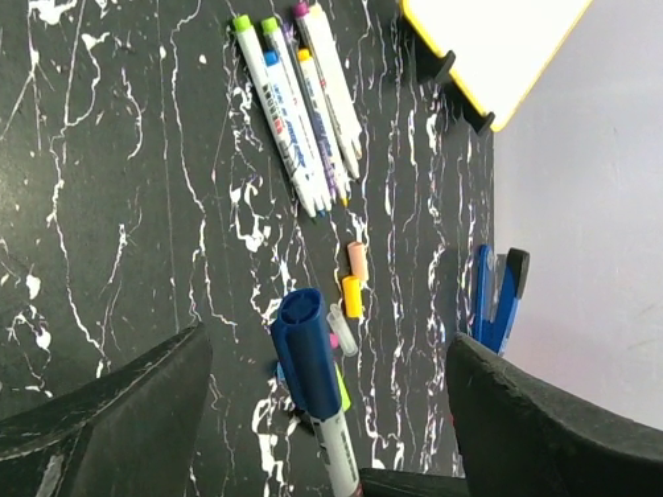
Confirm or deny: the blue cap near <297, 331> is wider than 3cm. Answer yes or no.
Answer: No
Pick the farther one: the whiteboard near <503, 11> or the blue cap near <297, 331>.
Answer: The whiteboard
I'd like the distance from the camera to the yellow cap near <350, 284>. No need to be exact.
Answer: Around 39cm
